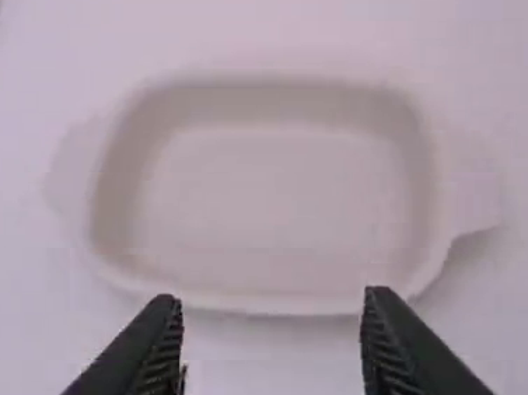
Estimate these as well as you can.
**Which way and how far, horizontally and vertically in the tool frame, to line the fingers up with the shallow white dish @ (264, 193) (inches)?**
0.2 left / 4.4 down

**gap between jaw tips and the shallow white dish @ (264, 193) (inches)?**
9.3

